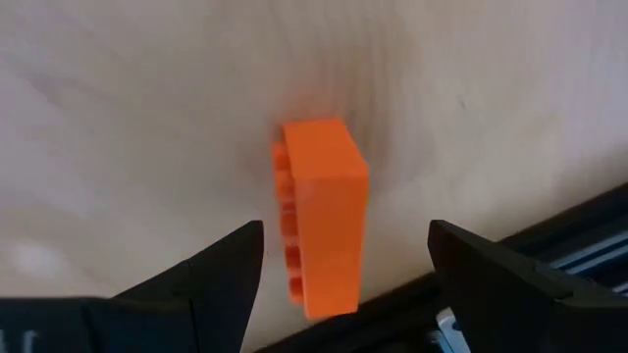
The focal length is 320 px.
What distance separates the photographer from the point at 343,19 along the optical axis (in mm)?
87

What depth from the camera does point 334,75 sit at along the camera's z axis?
3.77 inches

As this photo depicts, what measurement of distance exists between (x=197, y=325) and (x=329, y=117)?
70mm

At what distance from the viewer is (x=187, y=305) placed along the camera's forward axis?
0.187 feet

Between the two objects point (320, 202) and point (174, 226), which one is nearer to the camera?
point (320, 202)

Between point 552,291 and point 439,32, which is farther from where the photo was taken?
point 439,32

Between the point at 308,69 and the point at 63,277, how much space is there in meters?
0.121

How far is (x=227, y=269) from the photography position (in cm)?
7.4

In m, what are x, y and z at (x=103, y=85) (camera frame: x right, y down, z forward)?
(-0.058, -0.025, 0.085)

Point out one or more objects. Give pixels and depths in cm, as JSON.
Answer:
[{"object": "orange block", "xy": [322, 212], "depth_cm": 8.4}]

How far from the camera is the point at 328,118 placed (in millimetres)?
104

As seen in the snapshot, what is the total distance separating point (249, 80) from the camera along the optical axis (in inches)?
3.63

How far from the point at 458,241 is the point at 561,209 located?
0.106 meters

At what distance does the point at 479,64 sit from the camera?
102 millimetres

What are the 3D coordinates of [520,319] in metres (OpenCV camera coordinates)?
(0.042, 0.029, 0.065)

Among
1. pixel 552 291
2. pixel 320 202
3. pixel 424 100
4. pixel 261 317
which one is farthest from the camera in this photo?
pixel 261 317

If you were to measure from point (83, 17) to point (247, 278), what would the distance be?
7.8cm

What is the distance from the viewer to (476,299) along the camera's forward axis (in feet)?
0.261
